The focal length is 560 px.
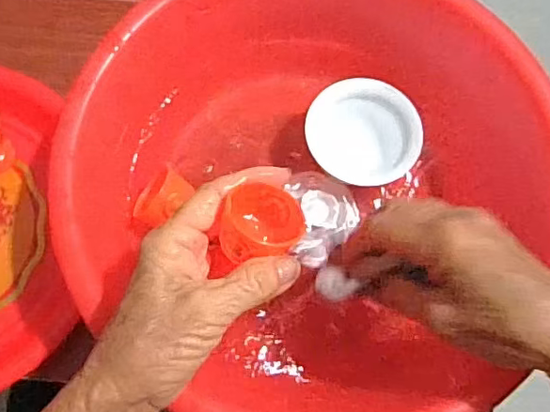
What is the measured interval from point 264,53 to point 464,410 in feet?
0.94

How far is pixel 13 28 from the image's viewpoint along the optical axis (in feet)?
1.54

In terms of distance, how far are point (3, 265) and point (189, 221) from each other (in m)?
0.21

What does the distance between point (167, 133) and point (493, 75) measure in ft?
0.77

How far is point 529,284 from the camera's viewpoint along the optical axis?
0.27 meters

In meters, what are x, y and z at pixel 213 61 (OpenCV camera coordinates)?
(-0.048, -0.113, 0.427)

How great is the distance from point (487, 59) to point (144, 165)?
250mm

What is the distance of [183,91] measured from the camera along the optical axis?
1.387 feet

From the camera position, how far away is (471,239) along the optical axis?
27.8 cm

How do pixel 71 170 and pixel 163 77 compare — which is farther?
pixel 163 77

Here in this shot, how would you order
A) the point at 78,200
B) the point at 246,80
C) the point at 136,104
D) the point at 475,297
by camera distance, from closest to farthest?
the point at 475,297
the point at 78,200
the point at 136,104
the point at 246,80

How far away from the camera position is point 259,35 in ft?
1.41

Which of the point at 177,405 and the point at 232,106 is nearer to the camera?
the point at 177,405

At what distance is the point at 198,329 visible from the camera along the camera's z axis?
0.25 m

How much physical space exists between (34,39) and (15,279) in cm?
21.2

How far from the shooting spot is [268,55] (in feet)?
1.44

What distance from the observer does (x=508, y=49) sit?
0.38m

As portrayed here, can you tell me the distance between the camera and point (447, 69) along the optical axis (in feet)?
1.35

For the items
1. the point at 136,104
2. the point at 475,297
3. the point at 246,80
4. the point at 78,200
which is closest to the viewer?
the point at 475,297

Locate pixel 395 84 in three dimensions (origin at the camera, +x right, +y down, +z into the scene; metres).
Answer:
(0.091, -0.094, 0.437)

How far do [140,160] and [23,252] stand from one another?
0.12 meters

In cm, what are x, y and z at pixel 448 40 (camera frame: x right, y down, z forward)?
(12.1, -11.7, 40.2)

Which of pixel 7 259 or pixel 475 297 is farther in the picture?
pixel 7 259
